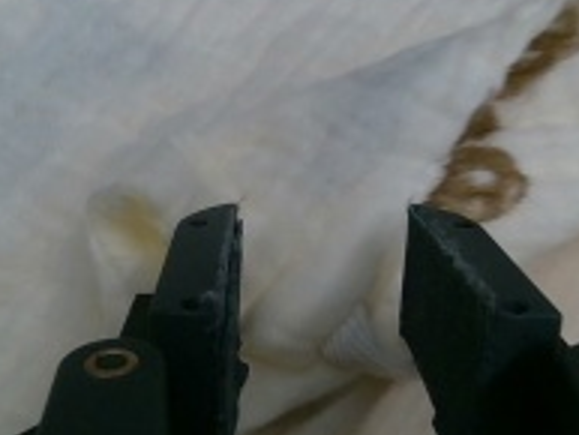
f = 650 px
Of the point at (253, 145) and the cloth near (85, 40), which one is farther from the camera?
cloth near (85, 40)
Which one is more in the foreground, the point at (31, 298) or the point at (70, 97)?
point at (31, 298)
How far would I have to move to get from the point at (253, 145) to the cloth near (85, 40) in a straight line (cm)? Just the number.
5.6
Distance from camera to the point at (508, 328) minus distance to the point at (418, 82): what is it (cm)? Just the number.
-5.0
